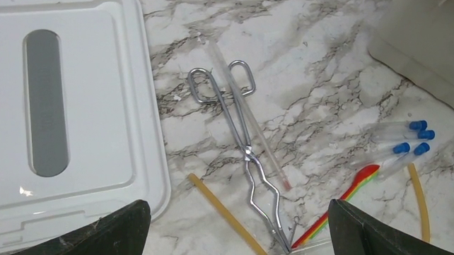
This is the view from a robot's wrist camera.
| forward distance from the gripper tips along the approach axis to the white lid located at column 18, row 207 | 0.074 m |
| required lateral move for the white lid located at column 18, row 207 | left |
